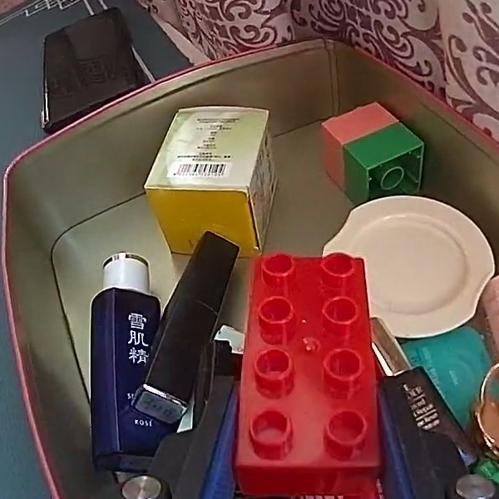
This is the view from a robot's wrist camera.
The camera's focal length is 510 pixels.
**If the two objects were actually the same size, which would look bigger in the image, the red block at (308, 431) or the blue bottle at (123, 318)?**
the red block

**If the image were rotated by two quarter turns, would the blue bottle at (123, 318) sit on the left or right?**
right

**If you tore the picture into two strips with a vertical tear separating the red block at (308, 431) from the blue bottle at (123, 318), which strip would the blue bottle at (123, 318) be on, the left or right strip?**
left

